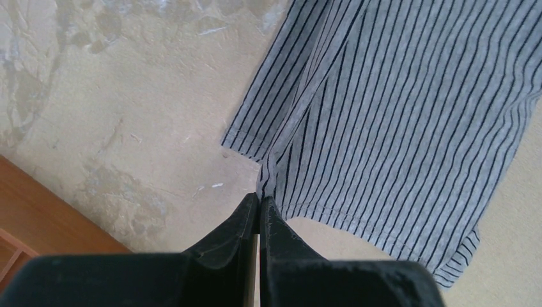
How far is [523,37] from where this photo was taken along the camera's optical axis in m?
0.163

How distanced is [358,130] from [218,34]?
0.115 metres

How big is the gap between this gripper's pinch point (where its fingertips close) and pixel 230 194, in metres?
0.081

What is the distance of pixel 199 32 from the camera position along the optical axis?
18.3cm

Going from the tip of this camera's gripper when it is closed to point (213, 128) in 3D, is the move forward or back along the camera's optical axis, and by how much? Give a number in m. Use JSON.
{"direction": "forward", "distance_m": 0.058}

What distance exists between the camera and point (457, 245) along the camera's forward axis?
0.218 metres

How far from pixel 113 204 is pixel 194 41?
0.519 feet

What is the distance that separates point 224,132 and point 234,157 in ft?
0.066

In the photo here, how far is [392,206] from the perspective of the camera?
21.2 cm

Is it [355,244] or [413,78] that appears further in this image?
[355,244]

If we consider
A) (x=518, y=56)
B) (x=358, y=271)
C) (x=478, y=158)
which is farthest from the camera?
(x=478, y=158)

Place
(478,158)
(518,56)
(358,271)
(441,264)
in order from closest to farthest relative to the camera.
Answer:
(358,271) → (518,56) → (478,158) → (441,264)

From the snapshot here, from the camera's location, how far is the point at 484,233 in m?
0.216

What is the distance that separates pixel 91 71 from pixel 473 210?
0.302 m

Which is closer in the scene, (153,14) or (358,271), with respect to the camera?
(358,271)

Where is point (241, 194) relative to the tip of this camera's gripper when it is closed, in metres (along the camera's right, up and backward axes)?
(-0.020, -0.007, -0.075)

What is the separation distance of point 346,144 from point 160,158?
14.4cm

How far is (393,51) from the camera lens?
173 mm

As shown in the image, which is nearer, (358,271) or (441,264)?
(358,271)

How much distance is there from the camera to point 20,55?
20.0 cm

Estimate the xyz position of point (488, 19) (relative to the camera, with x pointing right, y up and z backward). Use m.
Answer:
(0.128, 0.081, -0.163)

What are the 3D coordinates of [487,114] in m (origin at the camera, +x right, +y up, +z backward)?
(0.140, 0.026, -0.180)

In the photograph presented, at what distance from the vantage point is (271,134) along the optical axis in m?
0.204

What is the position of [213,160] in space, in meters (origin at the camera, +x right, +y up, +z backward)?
(-0.048, -0.004, -0.215)

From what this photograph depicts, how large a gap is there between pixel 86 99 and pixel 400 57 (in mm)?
226

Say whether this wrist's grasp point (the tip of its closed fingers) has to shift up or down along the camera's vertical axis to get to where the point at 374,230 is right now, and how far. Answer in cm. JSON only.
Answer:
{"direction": "down", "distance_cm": 3.7}

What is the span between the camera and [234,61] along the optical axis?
0.188m
